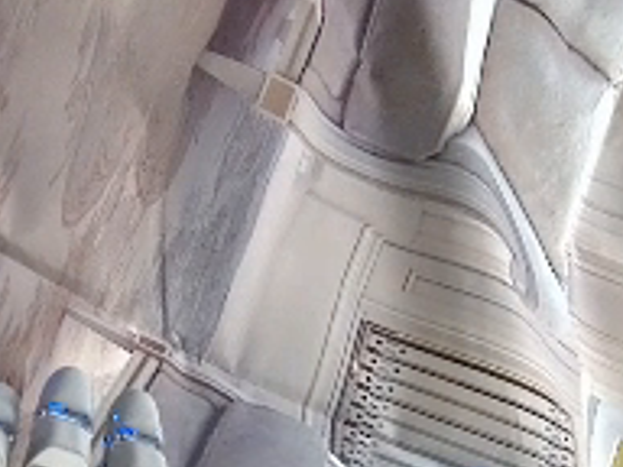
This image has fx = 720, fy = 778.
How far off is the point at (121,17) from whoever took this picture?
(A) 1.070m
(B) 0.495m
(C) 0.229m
B
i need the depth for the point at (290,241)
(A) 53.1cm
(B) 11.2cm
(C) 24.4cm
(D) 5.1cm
A
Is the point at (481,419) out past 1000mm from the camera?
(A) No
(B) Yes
A
